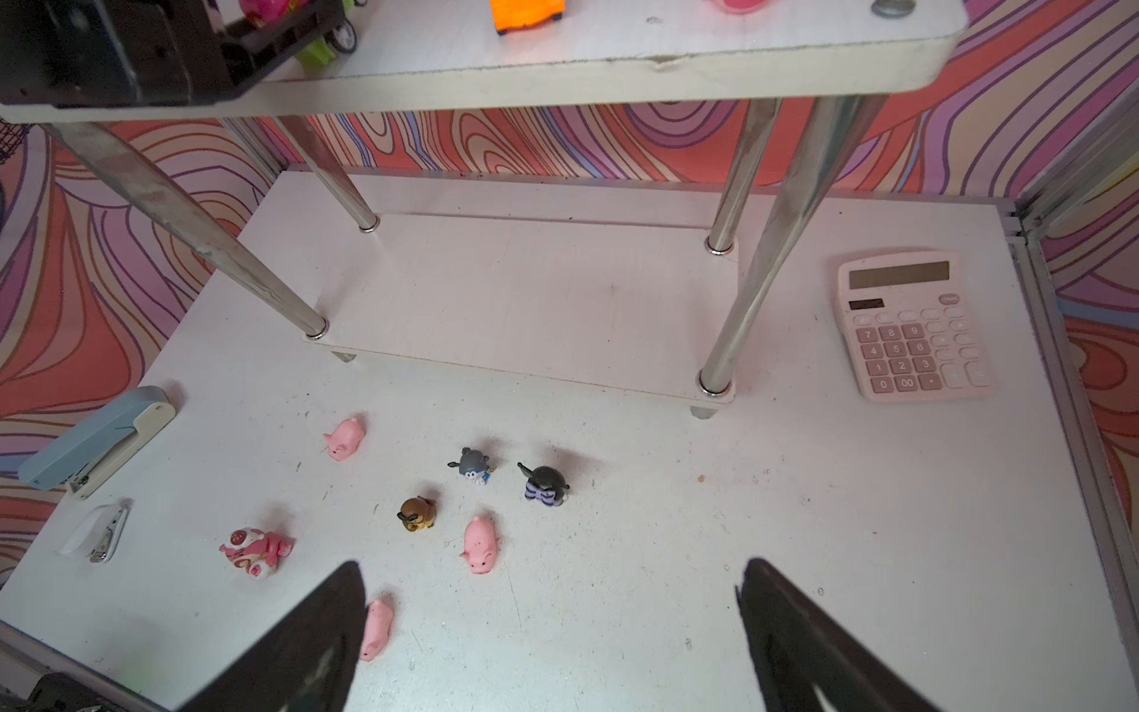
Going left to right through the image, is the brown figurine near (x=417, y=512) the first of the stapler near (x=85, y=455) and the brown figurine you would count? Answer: no
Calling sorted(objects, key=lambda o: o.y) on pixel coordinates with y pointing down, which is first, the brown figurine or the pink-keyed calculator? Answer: the pink-keyed calculator
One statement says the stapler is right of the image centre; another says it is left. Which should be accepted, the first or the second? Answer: the second
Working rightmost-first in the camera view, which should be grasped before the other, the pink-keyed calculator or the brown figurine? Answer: the pink-keyed calculator
